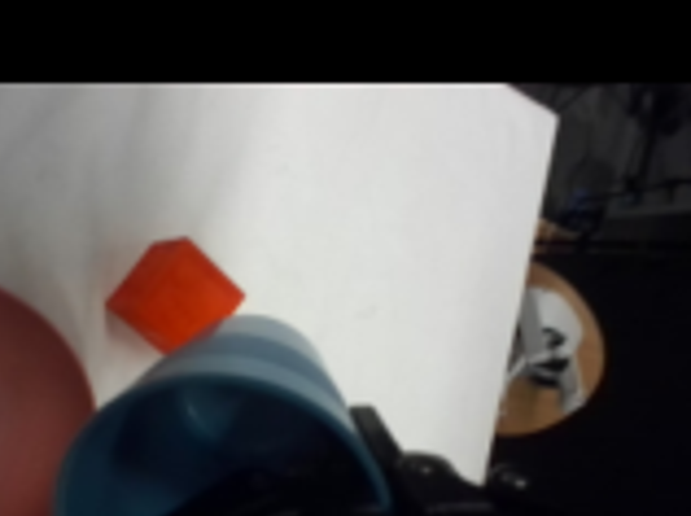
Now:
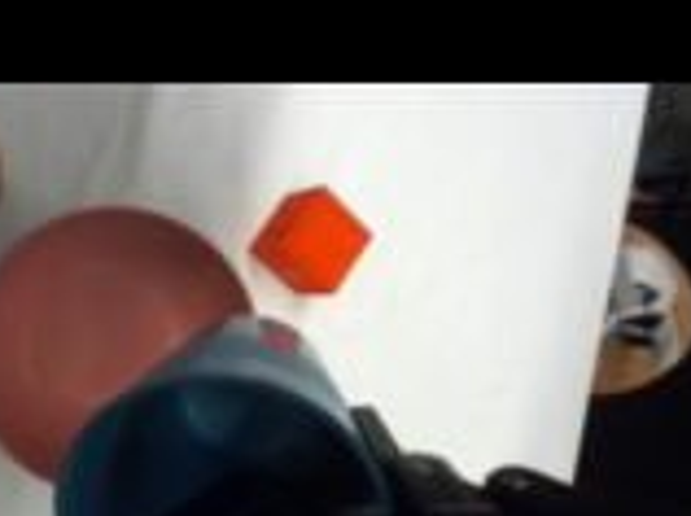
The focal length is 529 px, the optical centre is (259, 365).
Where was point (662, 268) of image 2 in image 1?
[570, 312]
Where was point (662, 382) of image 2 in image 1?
[569, 422]
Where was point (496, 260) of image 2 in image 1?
[394, 314]
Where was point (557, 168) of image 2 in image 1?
[458, 220]
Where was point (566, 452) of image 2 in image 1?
hidden
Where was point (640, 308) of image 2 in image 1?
[548, 352]
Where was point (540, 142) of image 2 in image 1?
[440, 192]
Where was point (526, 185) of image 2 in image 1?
[426, 237]
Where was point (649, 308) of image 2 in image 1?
[556, 352]
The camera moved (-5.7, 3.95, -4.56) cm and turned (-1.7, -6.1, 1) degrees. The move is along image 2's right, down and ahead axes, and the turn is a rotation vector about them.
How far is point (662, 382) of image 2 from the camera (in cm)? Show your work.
In image 1: (569, 422)
Lens distortion: small
Corrected for the turn = (569, 422) rotated by (1.7, 6.1, -1) degrees = (650, 403)
Parallax in y = 403 - 382 = 21 px
Pixels from centre = 403 - 365 = 38 px
Depth = (focal length × move down - pixels from centre × move ahead) / parallax = (529 × 3.95 - 38 × (-4.56)) / 21 = (2089.55 - (-173.28)) / 21 = 2262.83 / 21 = 107.8 cm
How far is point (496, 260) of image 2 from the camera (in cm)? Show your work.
In image 1: (394, 314)
Lens distortion: small
Corrected for the turn = (394, 314) rotated by (1.7, 6.1, -1) degrees = (455, 293)
Parallax in x = 455 - 496 = -41 px
Pixels from centre = 455 - 259 = 196 px
Depth = (focal length × move right - pixels from centre × move ahead) / parallax = (529 × (-5.7) - 196 × (-4.56)) / (-41) = (-3015.3 - (-893.76)) / (-41) = -2121.54 / (-41) = 51.7 cm
